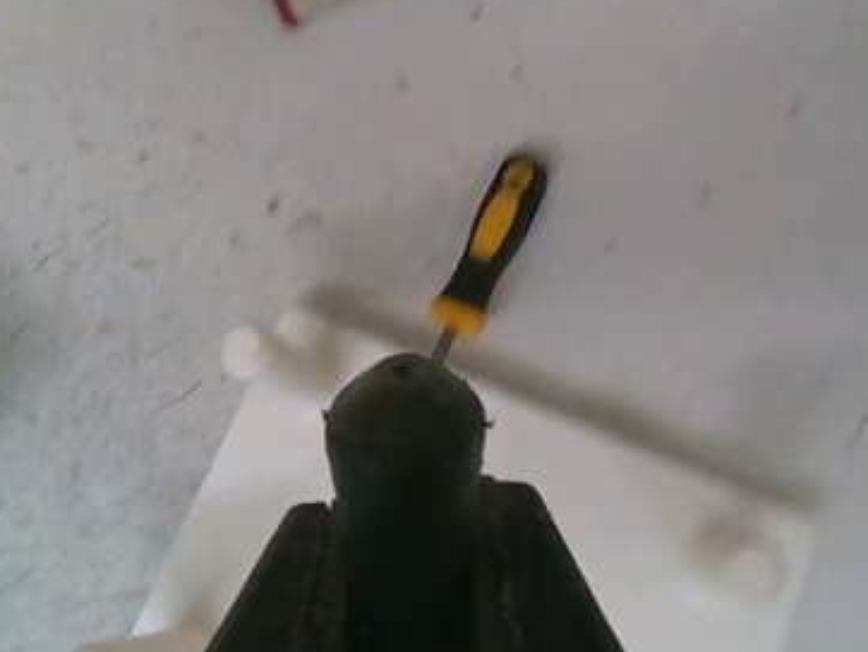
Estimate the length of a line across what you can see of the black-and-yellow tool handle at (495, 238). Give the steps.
Actual size ≈ 6.0 cm
Edge pixels: (450, 329), (536, 158)
Size in pixels = √((536 − 450)² + (329 − 158)²) = 191 px
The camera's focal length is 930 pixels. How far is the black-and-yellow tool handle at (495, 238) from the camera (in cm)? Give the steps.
Distance from the camera = focal length × actual size / size in pixels = 930 × 6.0 / 191 = 29.2 cm
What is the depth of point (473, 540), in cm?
7.9
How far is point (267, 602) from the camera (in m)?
0.068
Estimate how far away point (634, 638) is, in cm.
24.0
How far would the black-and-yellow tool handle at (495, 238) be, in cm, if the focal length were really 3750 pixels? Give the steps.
Distance from the camera = focal length × actual size / size in pixels = 3750 × 6.0 / 191 = 117.8 cm
